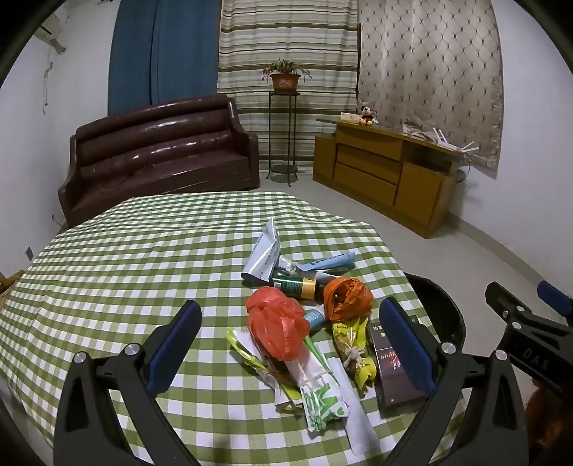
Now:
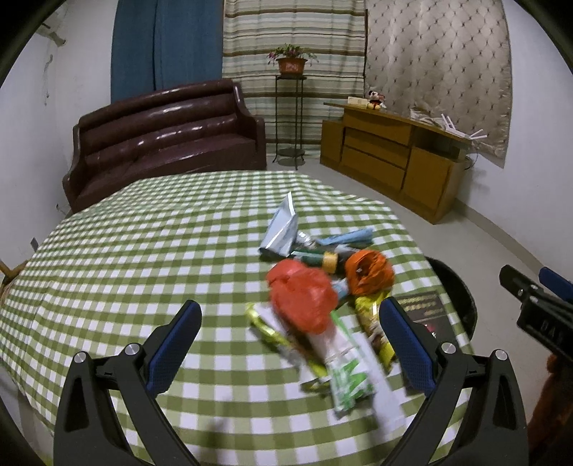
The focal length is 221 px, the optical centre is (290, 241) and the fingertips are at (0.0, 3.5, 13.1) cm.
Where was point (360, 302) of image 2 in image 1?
[337, 328]
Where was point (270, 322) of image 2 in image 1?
[247, 346]
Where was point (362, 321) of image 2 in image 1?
[339, 346]
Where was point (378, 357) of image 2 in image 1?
[352, 382]
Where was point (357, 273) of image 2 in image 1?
[334, 300]
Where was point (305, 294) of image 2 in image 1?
[277, 324]
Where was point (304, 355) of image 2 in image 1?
[277, 379]
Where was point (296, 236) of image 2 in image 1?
[277, 261]
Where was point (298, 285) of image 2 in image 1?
[271, 315]
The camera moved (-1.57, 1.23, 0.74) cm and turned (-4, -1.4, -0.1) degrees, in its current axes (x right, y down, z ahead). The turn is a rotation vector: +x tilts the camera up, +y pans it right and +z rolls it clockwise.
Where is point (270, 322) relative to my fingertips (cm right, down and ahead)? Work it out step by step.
Same point in image 1: (247, 346)
Lens distortion: too large to triangulate
Depth by eye ≈ 16.8 cm
Right of the camera ≈ -1.6 cm
Down from the camera ≈ 6.5 cm
Offset = (right, down, depth) - fingertips = (-1.6, 6.5, 16.8) - (0.0, 3.5, 13.1) = (-1.6, 3.0, 3.7) cm
Between the fingers? no
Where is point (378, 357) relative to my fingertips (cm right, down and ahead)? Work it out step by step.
Same point in image 1: (352, 382)
Lens distortion: too large to triangulate
Depth by eye ≈ 15.3 cm
Right of the camera ≈ 7.3 cm
Down from the camera ≈ 9.6 cm
Offset = (right, down, depth) - fingertips = (7.3, 9.6, 15.3) - (0.0, 3.5, 13.1) = (7.3, 6.1, 2.2) cm
Between the fingers? no
